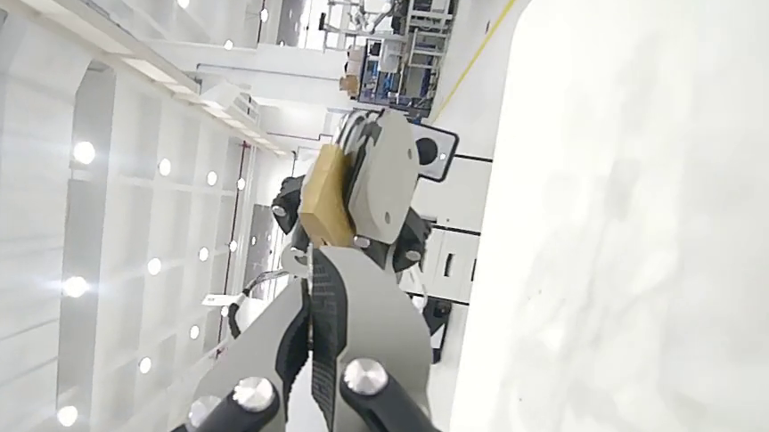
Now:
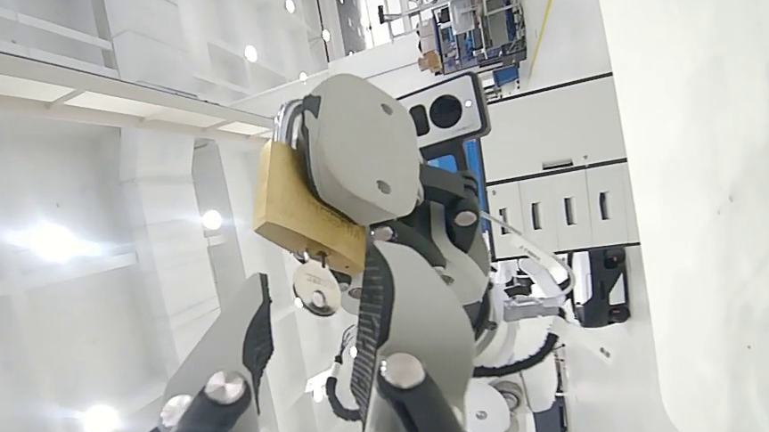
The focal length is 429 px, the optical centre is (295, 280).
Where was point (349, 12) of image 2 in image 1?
[293, 4]
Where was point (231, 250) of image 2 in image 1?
[95, 191]
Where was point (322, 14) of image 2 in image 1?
out of view
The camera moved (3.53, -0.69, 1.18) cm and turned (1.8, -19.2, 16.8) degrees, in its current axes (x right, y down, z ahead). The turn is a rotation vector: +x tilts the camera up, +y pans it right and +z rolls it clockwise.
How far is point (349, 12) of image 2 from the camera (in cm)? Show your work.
Match in image 1: (293, 4)
Lens distortion: small
Corrected for the turn = (293, 4) rotated by (-1.8, 19.2, -16.8) degrees = (358, 8)
Shift in x = 358 - 349 = 9 px, too small to triangulate
Estimated depth ≈ 673.9 cm
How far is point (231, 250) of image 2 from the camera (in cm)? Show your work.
Match in image 1: (95, 191)
Lens distortion: small
Corrected for the turn = (95, 191) rotated by (-1.8, 19.2, -16.8) degrees = (237, 248)
Shift in x = 237 - 231 = 6 px, too small to triangulate
Estimated depth ≈ 578.6 cm
